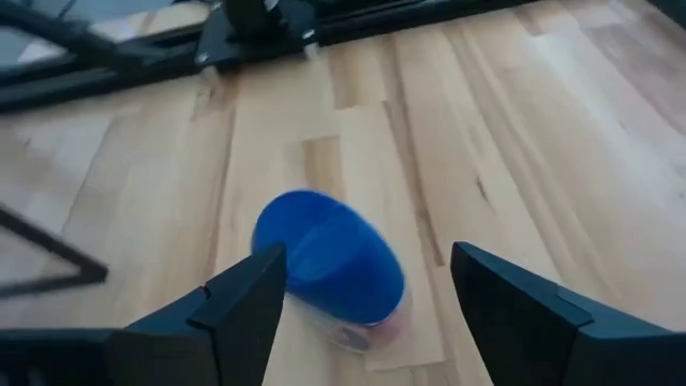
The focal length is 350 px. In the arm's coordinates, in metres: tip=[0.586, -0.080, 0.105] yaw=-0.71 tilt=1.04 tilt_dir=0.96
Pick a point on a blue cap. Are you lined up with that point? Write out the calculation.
Blue cap: pixel (326, 267)
Spot straight below the gripper: (381, 287)
Gap right in the picture ≈ -0.018 m
Gap up in the picture ≈ 0.002 m
Picture right, in the arm's axes = (cos(yaw), sin(yaw)) = (cos(-0.71), sin(-0.71)) = (0.758, -0.652)
Picture up, in the arm's axes = (-sin(yaw), cos(yaw)) = (0.652, 0.758)
Move = gap right * picture right + gap up * picture up = -0.018 * (0.758, -0.652) + 0.002 * (0.652, 0.758) = (-0.012, 0.013) m
Target = tip + move = (0.586, -0.080) + (-0.012, 0.013) = (0.574, -0.067) m
Length of the move = sqrt((-0.012)^2 + 0.013^2) = 0.018 m
Lined up (within 0.02 m)? 0.018 < 0.02, so yes
